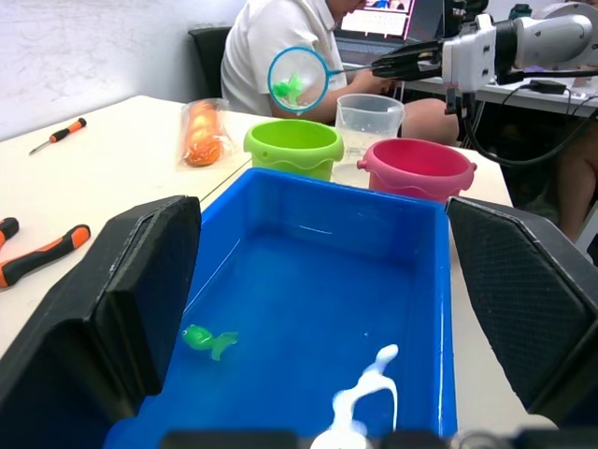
Operator: How far does the white shirt at <280, 36> lie from the point of view of this shot? Reply in plain English.
Robot: The range from the camera to the white shirt at <280, 36> is 0.869 m.
Operator: Where along the depth axis is the spot at pixel <223, 420>, counting from the camera? Reply in plain English.
Robot: The spot at pixel <223, 420> sits 0.209 m from the camera.
Operator: Compare the spot at pixel <244, 281> with the spot at pixel <435, 365>: which one is closer to the camera? Reply in plain English.
Robot: In this photo, of the spot at pixel <244, 281> and the spot at pixel <435, 365>, the one closer to the camera is the spot at pixel <435, 365>.
Operator: Can you see whether the spot at pixel <83, 125> or the spot at pixel <462, 160> is farther from the camera? Reply in plain English.
Robot: Of the spot at pixel <83, 125> and the spot at pixel <462, 160>, the more remote from the camera is the spot at pixel <83, 125>.
Operator: Determine whether the spot at pixel <284, 18> is located at a distance greater than 1 m from the camera. (Y/N)
Robot: N.
